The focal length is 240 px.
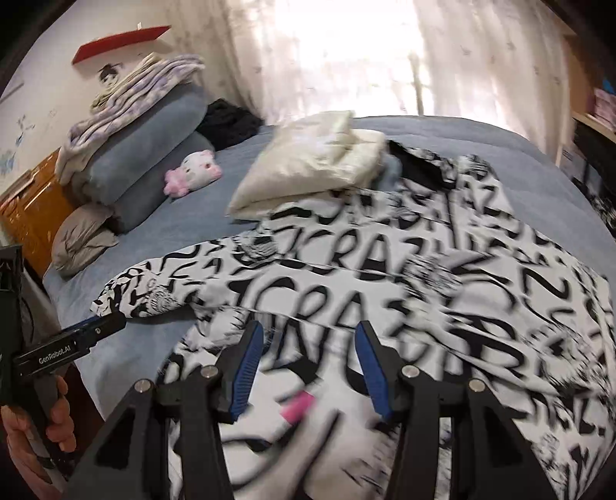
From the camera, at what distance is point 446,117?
888 millimetres

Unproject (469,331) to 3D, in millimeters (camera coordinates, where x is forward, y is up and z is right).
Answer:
(209, -74, 174)

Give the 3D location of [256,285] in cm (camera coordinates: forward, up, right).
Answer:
(33.6, -3.1, -7.7)

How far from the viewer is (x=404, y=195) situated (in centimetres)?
41.2

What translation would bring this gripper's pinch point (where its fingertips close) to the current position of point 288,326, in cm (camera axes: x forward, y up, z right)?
(14.6, -3.8, -2.7)

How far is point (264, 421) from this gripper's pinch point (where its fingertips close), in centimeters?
13.8

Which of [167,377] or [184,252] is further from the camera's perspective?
[184,252]

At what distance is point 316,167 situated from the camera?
0.38 meters

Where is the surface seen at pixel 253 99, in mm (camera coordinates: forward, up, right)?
(1213, 1056, -361)

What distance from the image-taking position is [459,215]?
1.217 feet

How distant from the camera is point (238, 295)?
32.6cm

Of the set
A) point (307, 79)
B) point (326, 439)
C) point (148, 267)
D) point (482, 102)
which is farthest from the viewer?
point (307, 79)

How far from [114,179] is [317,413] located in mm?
872

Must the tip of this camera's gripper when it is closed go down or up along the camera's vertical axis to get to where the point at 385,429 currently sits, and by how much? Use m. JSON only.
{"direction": "down", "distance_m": 0.109}

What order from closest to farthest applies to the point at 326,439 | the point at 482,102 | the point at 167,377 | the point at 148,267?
the point at 326,439 → the point at 167,377 → the point at 148,267 → the point at 482,102

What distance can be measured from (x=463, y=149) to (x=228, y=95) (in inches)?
56.46

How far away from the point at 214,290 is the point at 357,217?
0.27m

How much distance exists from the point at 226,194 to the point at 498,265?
2.247 ft

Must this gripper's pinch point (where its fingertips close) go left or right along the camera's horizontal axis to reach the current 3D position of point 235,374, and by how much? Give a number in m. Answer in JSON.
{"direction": "left", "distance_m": 0.028}

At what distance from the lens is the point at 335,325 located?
269 millimetres

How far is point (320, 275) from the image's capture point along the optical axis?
0.34m

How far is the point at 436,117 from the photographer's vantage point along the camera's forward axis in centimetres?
92.0

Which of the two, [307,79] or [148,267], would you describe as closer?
[148,267]

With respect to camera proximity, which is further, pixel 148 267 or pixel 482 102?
pixel 482 102

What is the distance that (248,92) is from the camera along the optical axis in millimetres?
1179

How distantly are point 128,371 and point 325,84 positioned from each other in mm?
1470

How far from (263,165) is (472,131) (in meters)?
0.91
